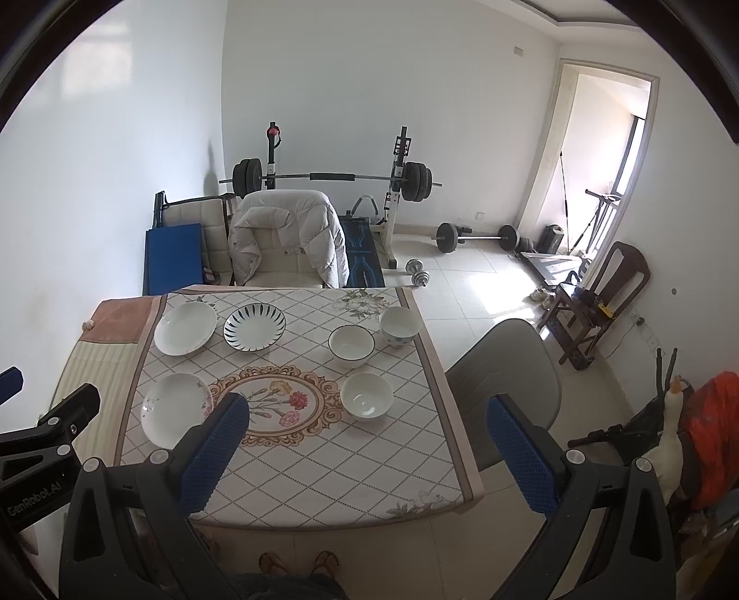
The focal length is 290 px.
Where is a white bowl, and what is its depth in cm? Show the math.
Pixel: (365, 392)
Opposite edges: (348, 377), (384, 413)
Size in the image = √((384 - 348)² + (413 - 377)²) = 51 px
True size ≈ 11.3 cm
Depth = focal length × true size / size in the image = 290 × 11.3 / 51 = 64.3 cm
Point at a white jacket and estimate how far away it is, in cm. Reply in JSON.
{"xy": [304, 217], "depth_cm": 125.0}
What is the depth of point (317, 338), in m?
0.764
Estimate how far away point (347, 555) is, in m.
0.857
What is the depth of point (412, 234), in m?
2.767
